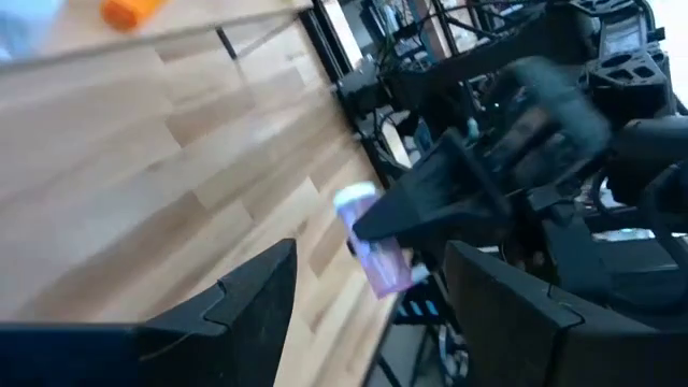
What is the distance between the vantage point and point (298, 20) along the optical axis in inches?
25.55

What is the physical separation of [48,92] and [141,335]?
0.382 m

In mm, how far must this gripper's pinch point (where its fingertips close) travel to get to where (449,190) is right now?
111

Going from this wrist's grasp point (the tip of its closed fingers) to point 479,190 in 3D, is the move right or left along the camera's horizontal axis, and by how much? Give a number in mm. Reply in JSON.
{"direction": "right", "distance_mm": 66}

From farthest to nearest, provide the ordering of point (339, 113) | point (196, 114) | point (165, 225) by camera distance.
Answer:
point (339, 113) → point (196, 114) → point (165, 225)

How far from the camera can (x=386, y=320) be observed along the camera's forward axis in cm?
67.0

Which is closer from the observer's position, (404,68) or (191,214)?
(191,214)

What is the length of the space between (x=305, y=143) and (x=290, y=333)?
0.979ft

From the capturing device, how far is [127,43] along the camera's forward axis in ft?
0.736

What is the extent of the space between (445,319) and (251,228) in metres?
0.635

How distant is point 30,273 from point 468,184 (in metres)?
0.338

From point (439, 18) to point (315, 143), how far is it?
4.204 ft

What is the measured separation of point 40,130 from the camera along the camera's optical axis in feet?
0.976

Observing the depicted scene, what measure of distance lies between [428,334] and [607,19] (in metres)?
2.529

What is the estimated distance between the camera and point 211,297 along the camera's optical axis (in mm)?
67

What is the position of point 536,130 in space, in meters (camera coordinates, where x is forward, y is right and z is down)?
(0.192, 0.106, -0.036)

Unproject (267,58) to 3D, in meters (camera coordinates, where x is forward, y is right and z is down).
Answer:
(0.554, -0.126, -0.220)

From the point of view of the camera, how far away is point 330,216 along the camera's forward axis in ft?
1.960

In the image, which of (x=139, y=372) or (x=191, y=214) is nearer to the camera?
(x=139, y=372)

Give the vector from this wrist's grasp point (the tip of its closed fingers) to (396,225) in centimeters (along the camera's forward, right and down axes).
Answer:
(9.4, 1.9, -0.2)

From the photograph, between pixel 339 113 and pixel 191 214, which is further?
pixel 339 113

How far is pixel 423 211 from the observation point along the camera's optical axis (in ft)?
0.661

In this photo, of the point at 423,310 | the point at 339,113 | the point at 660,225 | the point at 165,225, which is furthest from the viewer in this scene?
the point at 423,310

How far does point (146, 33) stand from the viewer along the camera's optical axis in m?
0.234

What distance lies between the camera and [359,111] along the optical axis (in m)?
0.706

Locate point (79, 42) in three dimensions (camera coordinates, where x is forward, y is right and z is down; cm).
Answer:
(19.8, -15.4, -8.9)

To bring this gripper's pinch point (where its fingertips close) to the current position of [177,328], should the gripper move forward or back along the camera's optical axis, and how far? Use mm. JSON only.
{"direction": "back", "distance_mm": 54}
